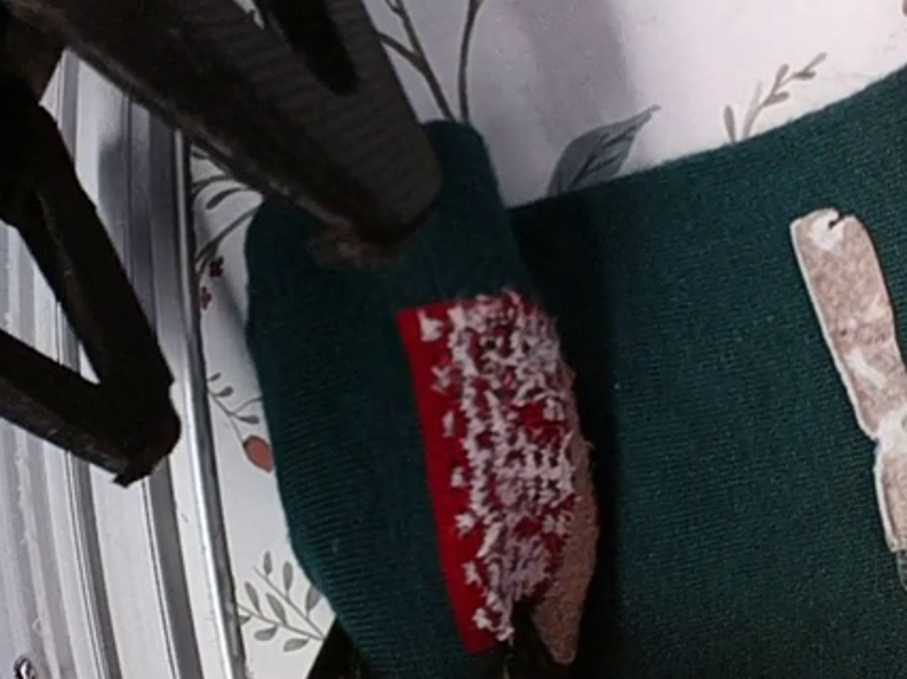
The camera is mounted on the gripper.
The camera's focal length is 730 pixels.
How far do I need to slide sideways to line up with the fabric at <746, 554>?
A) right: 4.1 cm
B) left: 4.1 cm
A) right: 4.1 cm
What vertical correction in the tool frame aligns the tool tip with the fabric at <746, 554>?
up: 1.7 cm
